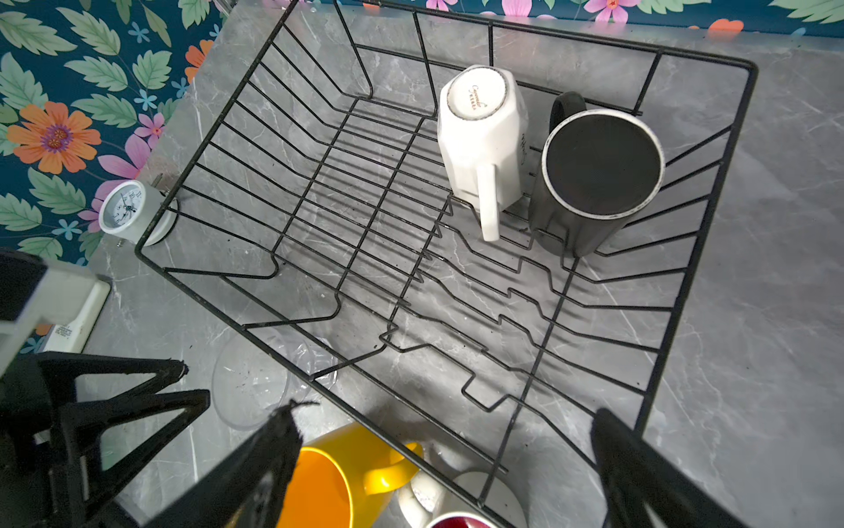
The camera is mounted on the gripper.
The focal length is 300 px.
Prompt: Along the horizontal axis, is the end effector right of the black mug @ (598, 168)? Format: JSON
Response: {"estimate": false}

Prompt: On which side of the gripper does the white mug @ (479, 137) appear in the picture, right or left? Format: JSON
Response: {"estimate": "right"}

